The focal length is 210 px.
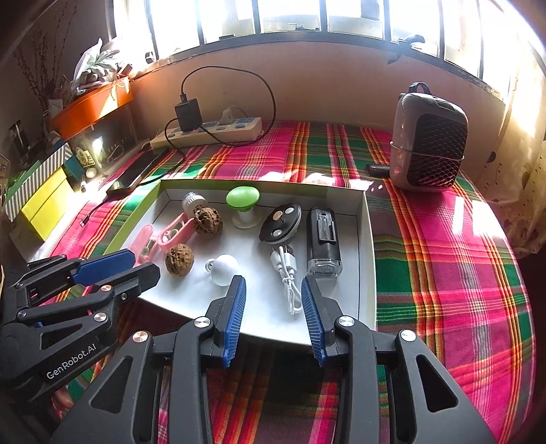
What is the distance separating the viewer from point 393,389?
0.051m

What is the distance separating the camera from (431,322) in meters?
0.125

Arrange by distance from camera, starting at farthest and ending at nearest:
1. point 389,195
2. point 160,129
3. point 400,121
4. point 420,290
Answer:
point 160,129 > point 389,195 > point 400,121 > point 420,290

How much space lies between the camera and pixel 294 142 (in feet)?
1.147

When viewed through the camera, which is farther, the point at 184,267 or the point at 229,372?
the point at 184,267

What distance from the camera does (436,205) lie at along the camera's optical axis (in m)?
0.218

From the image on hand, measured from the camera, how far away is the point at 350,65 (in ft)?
1.021

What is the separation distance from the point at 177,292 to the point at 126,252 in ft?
0.188

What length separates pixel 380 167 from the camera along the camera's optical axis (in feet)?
0.875

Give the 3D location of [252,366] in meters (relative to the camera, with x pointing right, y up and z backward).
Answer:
(-0.014, -0.097, -0.125)

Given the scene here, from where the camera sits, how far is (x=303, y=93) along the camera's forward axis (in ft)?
1.265

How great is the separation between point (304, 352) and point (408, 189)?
0.232 m

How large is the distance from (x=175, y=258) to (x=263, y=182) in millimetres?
112

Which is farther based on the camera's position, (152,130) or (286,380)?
(152,130)

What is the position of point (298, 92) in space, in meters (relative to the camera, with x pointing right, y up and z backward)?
(0.059, 0.298, -0.384)

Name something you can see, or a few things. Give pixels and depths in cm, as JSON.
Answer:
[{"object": "tray", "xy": [367, 239], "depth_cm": 15.9}]

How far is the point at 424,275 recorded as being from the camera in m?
0.156

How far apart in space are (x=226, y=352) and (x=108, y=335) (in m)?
0.057
